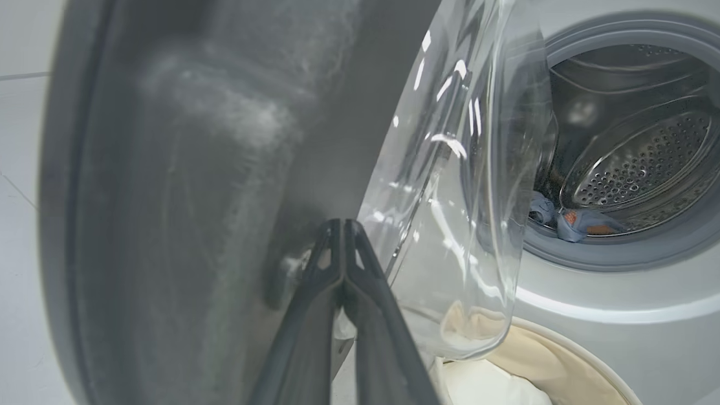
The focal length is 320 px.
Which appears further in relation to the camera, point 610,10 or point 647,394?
point 647,394

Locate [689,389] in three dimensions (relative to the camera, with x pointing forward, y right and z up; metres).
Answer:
(0.448, 0.483, -0.274)

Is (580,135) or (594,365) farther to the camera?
(580,135)

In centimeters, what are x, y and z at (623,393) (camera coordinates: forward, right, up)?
(44.4, 37.4, -27.2)

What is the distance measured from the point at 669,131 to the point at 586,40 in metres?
0.44

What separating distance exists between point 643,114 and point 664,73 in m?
0.08

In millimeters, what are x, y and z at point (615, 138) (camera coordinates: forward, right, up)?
(665, 542, 136)

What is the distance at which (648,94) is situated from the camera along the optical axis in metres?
0.60

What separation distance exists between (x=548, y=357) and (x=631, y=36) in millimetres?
473

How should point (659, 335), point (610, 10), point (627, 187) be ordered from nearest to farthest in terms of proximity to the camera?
1. point (610, 10)
2. point (659, 335)
3. point (627, 187)

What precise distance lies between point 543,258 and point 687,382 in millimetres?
263

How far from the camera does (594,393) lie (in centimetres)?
48.5

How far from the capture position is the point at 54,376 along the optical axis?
49.2 cm

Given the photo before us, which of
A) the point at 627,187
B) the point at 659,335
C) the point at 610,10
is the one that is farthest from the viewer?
the point at 627,187

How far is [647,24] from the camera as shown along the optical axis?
0.33 meters

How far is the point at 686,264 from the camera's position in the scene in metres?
0.41

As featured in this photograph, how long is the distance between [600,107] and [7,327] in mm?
1208

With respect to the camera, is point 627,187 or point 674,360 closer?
point 674,360

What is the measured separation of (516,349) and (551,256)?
0.17m

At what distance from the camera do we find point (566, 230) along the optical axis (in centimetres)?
52.0

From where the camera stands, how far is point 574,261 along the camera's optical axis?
482mm

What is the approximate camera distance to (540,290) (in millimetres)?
524

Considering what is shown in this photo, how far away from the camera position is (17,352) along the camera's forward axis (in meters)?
0.50
